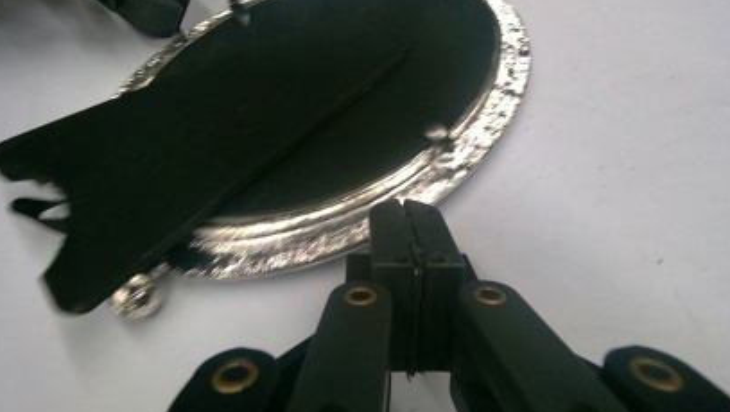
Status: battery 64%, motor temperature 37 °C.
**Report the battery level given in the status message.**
The battery level is 64%.

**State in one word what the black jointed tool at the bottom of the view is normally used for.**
Grasping

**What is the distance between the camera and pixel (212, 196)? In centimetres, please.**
The camera is 10.9 cm from pixel (212, 196).

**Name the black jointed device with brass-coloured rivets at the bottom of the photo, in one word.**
Gripper

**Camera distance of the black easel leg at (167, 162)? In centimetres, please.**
I'd say 11.9 cm.

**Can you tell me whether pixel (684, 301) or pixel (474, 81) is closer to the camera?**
Pixel (684, 301) is closer to the camera.

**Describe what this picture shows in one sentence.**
A black robotic gripper with closed jaws is in front of an oval object with a shiny silver rim and a black back with a stand, lying on a white surface.

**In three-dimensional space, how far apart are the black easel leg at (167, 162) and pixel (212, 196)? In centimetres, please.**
I get 2.3 cm.

